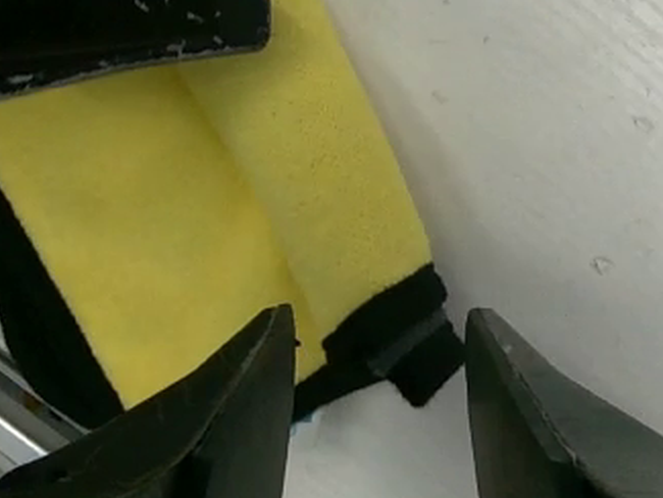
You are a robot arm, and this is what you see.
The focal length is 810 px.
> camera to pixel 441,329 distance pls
Somewhere near 184 millimeters.
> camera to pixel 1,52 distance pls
Somewhere near 144 millimeters.
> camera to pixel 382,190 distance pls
Somewhere near 188 millimeters.
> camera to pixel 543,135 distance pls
Somewhere near 194 millimeters.
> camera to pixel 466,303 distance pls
Somewhere near 206 millimeters.
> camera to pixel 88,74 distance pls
Somewhere near 151 millimeters.
